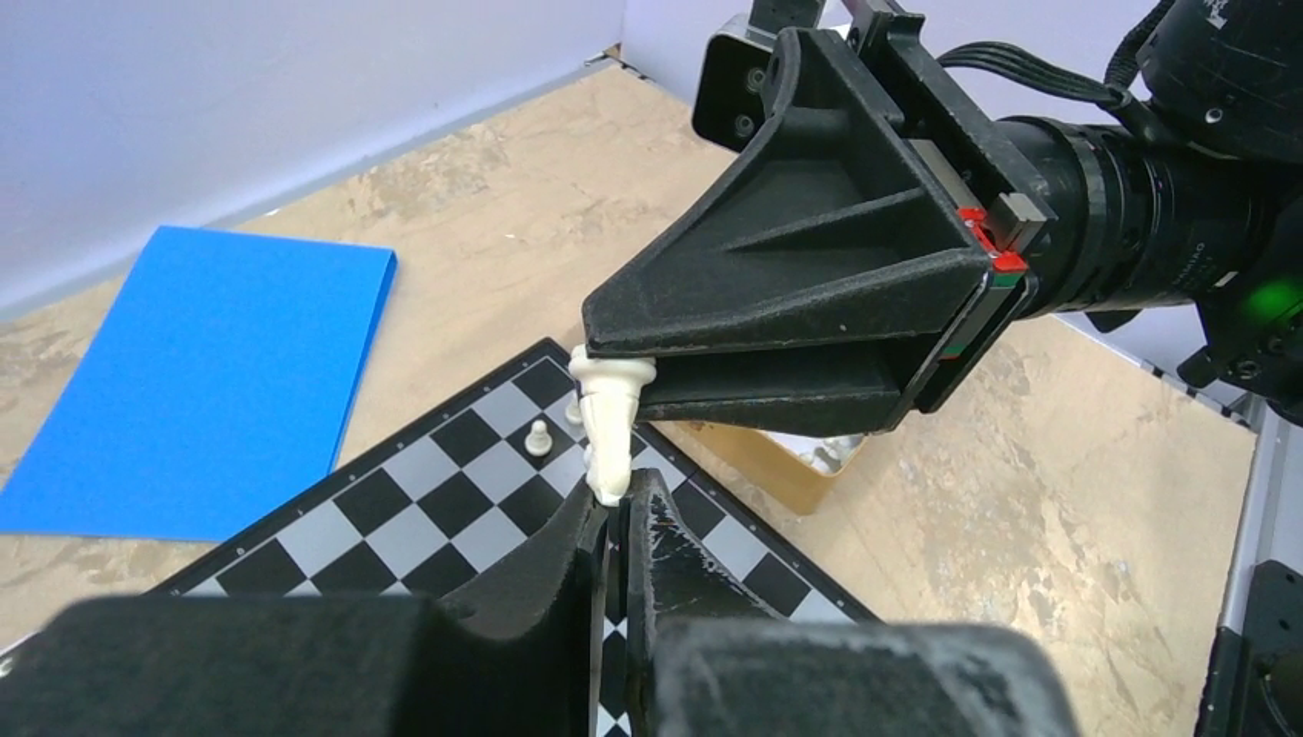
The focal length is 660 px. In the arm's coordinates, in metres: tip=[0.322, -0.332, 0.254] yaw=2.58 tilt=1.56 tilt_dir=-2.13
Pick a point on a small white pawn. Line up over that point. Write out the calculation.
Small white pawn: at (538, 438)
Going straight down, the gripper lands at: (626, 486)
Error right in the picture ≈ -0.039 m
Error up in the picture ≈ 0.155 m
Picture right, in the arm's axes = (cos(yaw), sin(yaw)) = (cos(2.58), sin(2.58)) = (-0.846, 0.533)
Picture up, in the arm's axes = (-sin(yaw), cos(yaw)) = (-0.533, -0.846)
Move = error right · picture right + error up · picture up = -0.039 · (-0.846, 0.533) + 0.155 · (-0.533, -0.846) = (-0.050, -0.152) m
New position = tip + move = (0.322, -0.332) + (-0.050, -0.152) = (0.272, -0.484) m
Length of the move = √((-0.050)² + (-0.152)²) = 0.160 m
Lined up already (within 0.02 m)? 0.160 ≥ 0.02, so no
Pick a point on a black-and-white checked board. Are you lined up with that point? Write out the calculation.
Black-and-white checked board: at (384, 530)
Going straight down, the gripper lands at: (626, 486)
Error right in the picture ≈ -0.115 m
Error up in the picture ≈ 0.094 m, ignoring height (the point only appears below the landing spot because of the viewpoint)
Picture right, in the arm's axes = (cos(yaw), sin(yaw)) = (cos(2.58), sin(2.58)) = (-0.846, 0.533)
Picture up, in the arm's axes = (-sin(yaw), cos(yaw)) = (-0.533, -0.846)
Move = error right · picture right + error up · picture up = -0.115 · (-0.846, 0.533) + 0.094 · (-0.533, -0.846) = (0.047, -0.141) m
New position = tip + move = (0.322, -0.332) + (0.047, -0.141) = (0.369, -0.473) m
Length of the move = √(0.047² + (-0.141)²) = 0.149 m
Lined up (within 0.02 m)? 0.149 ≥ 0.02, so no
